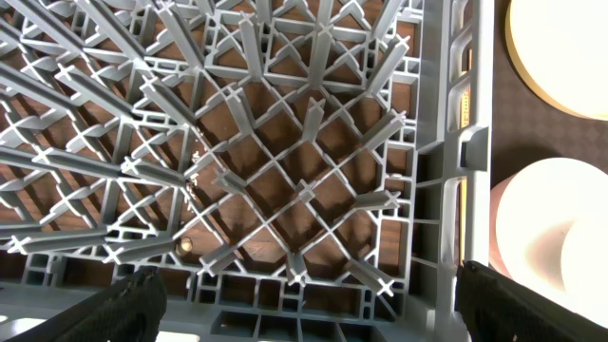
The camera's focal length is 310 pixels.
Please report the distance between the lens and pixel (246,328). about 23.1 centimetres
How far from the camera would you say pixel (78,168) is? about 20.7 centimetres
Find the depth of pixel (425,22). about 29.1 centimetres
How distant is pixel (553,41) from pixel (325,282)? about 32.8 centimetres
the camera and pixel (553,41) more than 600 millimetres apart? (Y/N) N
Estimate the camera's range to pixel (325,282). about 25.6 centimetres
